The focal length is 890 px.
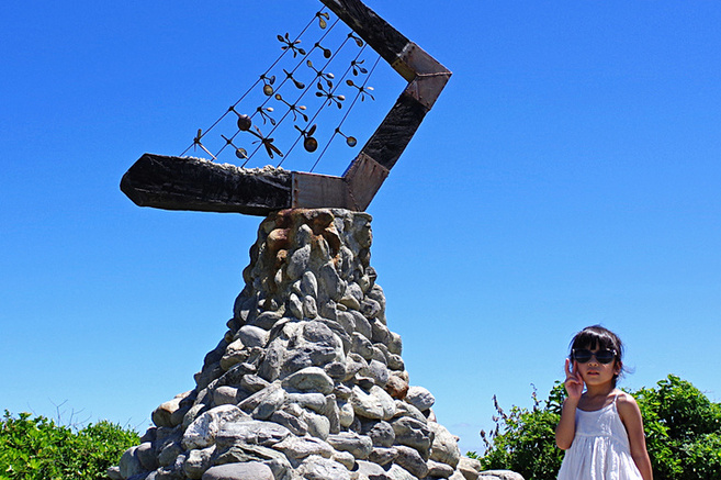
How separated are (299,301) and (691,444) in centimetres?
608

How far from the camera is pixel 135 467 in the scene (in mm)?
7346

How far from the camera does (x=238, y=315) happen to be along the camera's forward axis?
294 inches

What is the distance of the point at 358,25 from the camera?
777cm

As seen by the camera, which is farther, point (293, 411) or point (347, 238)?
point (347, 238)

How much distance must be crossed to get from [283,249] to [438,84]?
2149 millimetres

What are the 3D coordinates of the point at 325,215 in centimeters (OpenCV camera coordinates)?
(-30, -20, 745)

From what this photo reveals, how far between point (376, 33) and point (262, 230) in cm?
204

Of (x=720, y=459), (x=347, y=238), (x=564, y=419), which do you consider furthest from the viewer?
(x=720, y=459)

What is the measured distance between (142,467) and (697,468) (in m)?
6.81

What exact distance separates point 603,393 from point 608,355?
20cm

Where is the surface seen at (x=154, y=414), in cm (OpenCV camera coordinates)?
(-179, 151, 760)

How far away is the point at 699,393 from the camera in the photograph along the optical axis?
36.8 ft

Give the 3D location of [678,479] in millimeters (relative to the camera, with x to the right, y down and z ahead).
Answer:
(3745, 2829, 10948)

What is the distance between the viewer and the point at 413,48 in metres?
8.02

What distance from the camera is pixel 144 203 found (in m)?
6.72

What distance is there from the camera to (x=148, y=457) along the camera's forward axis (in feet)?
24.0

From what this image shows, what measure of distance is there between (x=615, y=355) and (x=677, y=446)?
7363mm

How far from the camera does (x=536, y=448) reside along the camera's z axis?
35.2 feet

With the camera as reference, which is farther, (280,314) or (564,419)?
(280,314)

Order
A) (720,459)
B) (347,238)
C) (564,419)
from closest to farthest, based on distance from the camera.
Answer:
(564,419) < (347,238) < (720,459)

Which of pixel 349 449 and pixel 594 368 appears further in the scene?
pixel 349 449

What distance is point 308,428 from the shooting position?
257 inches
